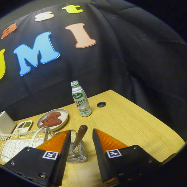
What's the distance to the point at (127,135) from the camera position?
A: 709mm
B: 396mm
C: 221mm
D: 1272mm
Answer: C
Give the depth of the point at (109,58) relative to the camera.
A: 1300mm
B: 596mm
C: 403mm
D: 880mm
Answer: B
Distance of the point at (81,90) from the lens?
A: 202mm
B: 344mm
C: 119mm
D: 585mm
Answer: B
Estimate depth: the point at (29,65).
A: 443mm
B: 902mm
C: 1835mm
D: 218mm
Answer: A
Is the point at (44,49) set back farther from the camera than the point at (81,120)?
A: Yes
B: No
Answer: A
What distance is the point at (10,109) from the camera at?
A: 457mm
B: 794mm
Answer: A
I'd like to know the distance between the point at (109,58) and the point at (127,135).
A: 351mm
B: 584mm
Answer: B
